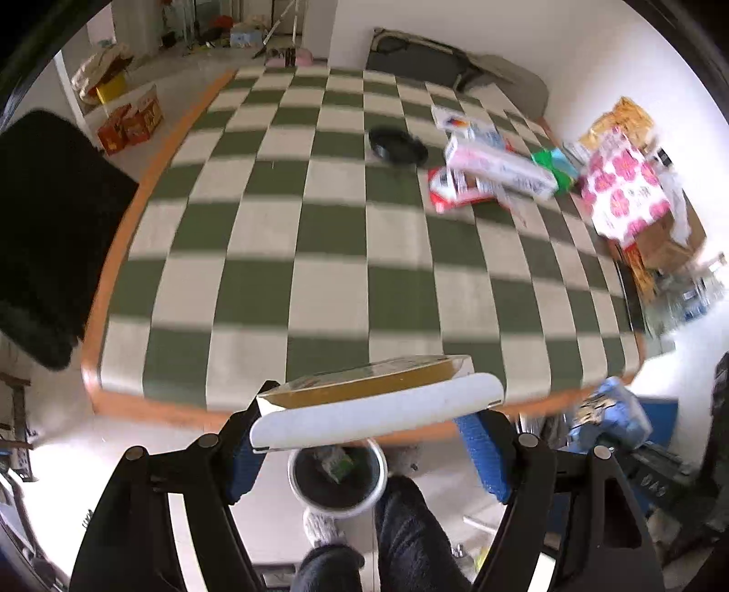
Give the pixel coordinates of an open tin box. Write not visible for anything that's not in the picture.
not visible

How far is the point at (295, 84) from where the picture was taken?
16.9 inches

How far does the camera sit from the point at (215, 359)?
9.2 inches

